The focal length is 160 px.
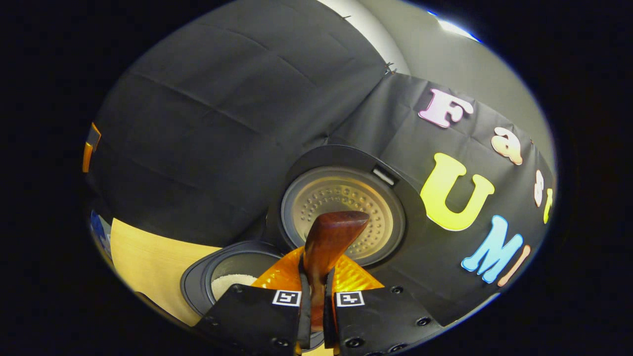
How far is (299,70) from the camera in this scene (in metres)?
0.560

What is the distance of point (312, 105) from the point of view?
0.690m

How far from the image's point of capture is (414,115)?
26.55 inches

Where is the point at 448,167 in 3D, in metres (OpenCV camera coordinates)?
(0.596, -0.071, 0.519)

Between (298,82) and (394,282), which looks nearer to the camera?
(394,282)

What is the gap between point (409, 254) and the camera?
0.502 metres

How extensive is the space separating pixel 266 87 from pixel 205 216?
0.721 meters

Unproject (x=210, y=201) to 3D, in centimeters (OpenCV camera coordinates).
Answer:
(-48.5, 10.2, 59.6)

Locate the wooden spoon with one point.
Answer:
[329, 243]

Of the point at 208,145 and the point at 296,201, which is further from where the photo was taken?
the point at 208,145

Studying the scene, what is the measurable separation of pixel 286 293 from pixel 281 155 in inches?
27.78

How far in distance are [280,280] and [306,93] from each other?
31.05 inches

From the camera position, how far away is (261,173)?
70.0cm

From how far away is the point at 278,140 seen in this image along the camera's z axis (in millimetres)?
678

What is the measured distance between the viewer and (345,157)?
177 millimetres

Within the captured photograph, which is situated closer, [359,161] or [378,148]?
[359,161]

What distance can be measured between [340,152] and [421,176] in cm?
58.1

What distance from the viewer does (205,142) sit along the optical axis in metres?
0.491
